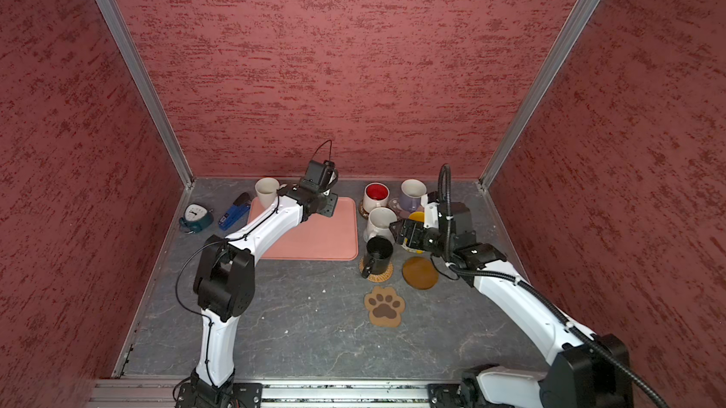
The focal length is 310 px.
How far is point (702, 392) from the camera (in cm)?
55.5
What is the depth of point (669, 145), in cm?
60.4
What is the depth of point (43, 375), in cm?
63.6
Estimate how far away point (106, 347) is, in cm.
81.5
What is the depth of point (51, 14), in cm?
64.4
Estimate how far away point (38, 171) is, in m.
0.617
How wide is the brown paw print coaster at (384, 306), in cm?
11.9
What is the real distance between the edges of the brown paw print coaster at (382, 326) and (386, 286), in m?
0.118
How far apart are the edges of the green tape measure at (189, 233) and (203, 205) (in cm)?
10.7
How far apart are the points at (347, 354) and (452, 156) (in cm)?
80.5
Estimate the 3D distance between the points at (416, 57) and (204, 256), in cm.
77.8
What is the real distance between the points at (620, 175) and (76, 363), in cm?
132.0
